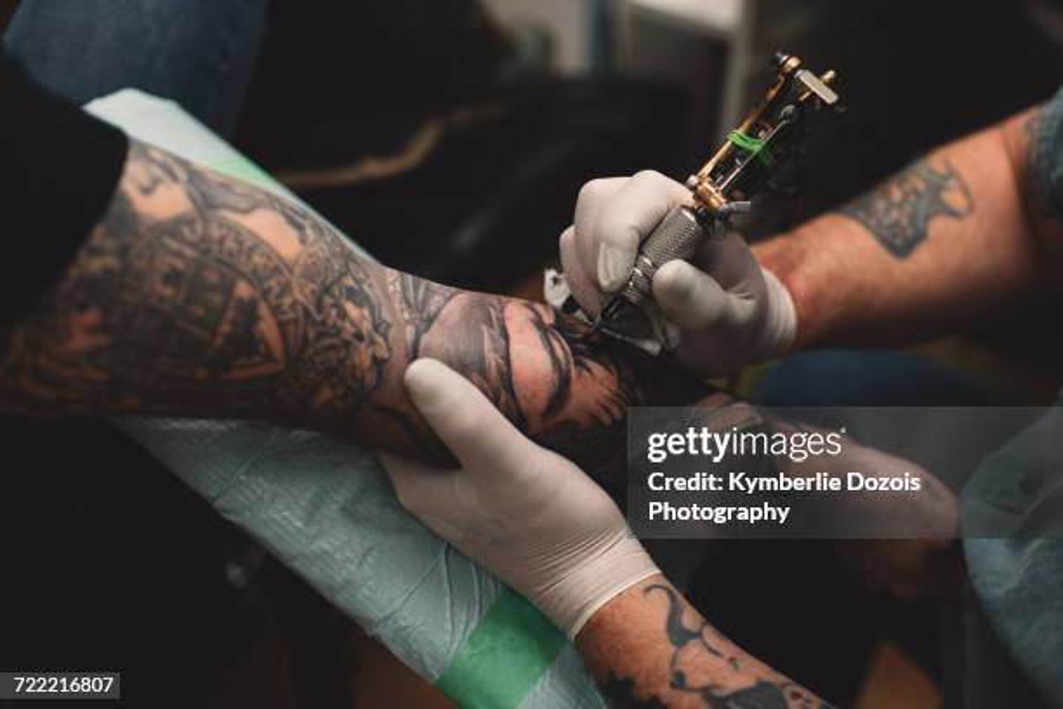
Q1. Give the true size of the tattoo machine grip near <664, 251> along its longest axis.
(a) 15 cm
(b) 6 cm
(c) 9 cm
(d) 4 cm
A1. b

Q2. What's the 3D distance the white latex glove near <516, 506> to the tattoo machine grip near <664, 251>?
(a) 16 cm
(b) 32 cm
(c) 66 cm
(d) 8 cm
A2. a

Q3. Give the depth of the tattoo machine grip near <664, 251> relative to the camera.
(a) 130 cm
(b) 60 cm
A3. b

